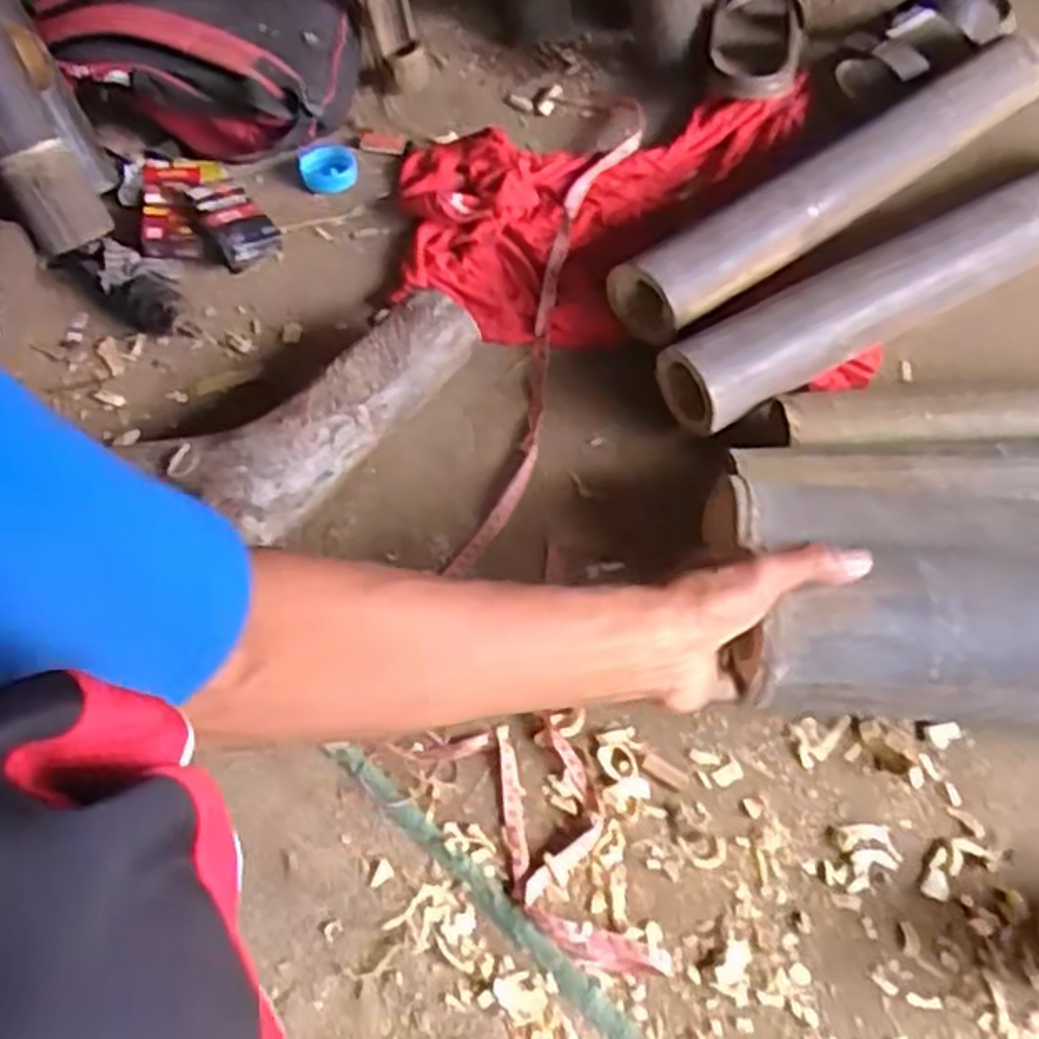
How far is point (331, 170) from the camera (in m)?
1.030
